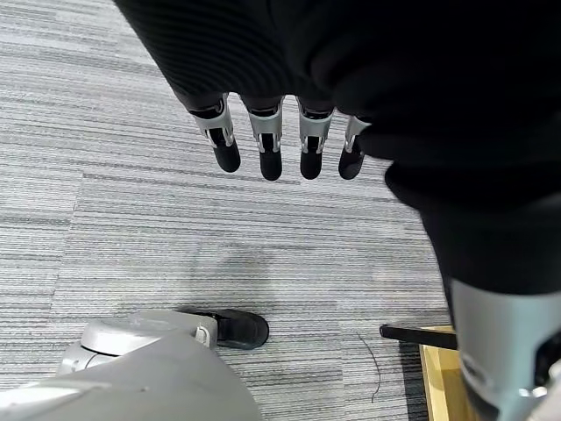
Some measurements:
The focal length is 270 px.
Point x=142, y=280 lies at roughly 52.4 centimetres from the camera.
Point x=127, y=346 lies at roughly 21.1 centimetres from the camera.
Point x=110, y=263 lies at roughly 52.3 centimetres from the camera.
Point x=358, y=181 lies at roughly 69.2 centimetres from the camera.
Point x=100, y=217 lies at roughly 54.3 centimetres from the camera.
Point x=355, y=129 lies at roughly 13.8 centimetres from the camera.
